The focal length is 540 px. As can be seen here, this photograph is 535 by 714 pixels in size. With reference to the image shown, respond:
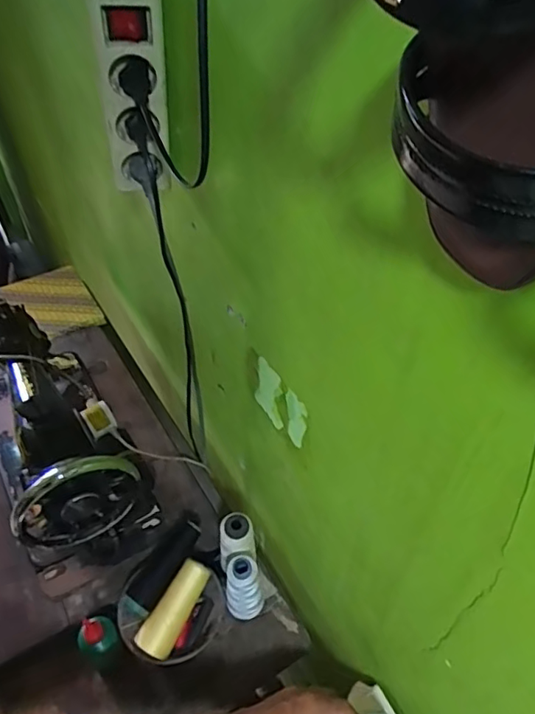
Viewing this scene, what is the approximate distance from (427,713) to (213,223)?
0.55 metres

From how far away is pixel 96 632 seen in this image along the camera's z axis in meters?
0.59

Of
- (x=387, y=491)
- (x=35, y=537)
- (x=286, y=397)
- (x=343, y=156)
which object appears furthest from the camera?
(x=35, y=537)

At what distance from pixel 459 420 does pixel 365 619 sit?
35.5cm

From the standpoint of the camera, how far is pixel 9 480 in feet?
2.58

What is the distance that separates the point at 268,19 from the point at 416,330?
0.20 metres

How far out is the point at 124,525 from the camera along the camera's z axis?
747 mm

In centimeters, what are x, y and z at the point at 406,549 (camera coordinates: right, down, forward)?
(11.5, 16.0, 44.2)

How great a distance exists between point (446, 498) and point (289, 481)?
303 mm

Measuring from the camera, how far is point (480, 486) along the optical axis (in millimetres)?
322

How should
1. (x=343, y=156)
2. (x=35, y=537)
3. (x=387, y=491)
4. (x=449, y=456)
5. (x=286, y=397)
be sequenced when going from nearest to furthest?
1. (x=343, y=156)
2. (x=449, y=456)
3. (x=387, y=491)
4. (x=286, y=397)
5. (x=35, y=537)

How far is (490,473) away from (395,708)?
1.506ft

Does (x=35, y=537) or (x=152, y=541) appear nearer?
(x=35, y=537)

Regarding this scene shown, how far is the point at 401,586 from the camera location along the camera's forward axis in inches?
18.42

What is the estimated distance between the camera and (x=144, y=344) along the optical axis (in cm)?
107.5

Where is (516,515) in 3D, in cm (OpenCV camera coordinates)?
(14.1, 9.0, 30.1)

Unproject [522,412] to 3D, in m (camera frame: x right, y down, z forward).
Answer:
(0.127, 0.028, 0.267)

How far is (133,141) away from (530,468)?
0.42 metres

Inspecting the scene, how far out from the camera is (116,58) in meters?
0.43

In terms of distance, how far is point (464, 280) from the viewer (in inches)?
10.25

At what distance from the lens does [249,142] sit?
0.41 meters

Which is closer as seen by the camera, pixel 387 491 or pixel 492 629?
pixel 492 629

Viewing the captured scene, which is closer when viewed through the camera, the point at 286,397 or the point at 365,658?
the point at 286,397
